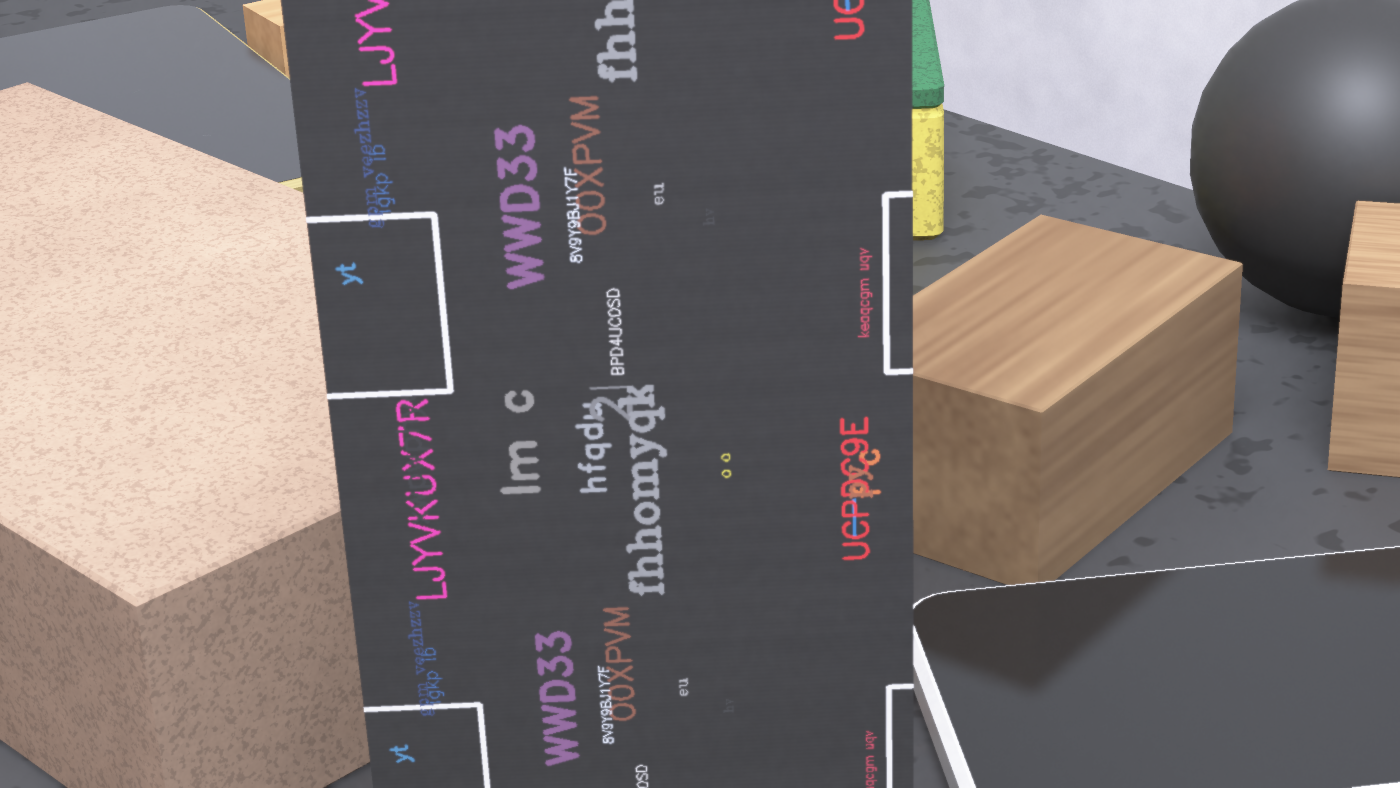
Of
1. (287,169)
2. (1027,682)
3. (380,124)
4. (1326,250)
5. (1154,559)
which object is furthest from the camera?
(287,169)

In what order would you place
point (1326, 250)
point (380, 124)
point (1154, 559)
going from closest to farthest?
point (380, 124) → point (1154, 559) → point (1326, 250)

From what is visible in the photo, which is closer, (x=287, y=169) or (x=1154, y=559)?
(x=1154, y=559)

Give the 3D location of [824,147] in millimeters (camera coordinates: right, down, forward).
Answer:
(13, -27, 275)

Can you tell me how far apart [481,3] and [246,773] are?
0.572 ft

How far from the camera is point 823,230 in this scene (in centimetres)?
28.0

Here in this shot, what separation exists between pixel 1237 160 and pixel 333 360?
0.291m

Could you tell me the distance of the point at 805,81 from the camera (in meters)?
0.272

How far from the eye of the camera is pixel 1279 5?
3.351 ft

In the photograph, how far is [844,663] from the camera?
1.000 ft

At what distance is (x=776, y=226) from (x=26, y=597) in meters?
0.176

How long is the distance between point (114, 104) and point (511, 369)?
1.410 feet

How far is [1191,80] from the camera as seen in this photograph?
1.068m

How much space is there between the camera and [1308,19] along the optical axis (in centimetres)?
53.0

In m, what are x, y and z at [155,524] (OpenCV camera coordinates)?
(-0.084, 0.020, 0.396)

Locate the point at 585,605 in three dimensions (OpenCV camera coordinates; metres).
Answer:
(-0.013, 0.025, 0.301)

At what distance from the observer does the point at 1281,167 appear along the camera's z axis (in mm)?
522

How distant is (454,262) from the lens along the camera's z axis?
280 mm

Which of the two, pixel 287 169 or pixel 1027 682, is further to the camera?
pixel 287 169

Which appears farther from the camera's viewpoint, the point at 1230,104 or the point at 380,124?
the point at 1230,104

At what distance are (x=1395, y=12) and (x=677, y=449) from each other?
289 millimetres

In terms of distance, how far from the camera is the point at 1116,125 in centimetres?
110.9
